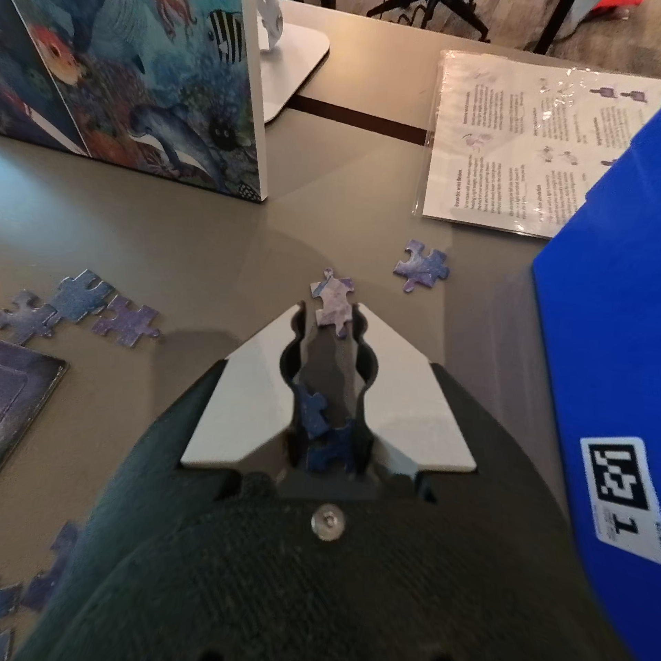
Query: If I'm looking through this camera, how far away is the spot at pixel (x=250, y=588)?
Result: Approx. 0.042 m
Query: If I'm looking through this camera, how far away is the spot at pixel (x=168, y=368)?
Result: Approx. 0.163 m
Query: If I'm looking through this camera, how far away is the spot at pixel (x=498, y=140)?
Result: Approx. 0.231 m
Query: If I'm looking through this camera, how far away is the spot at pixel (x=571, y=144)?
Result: Approx. 0.229 m
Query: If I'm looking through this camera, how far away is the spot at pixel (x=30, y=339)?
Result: Approx. 0.170 m
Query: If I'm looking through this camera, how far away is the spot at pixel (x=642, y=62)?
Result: Approx. 1.489 m
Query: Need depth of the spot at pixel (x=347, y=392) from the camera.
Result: Approx. 0.157 m
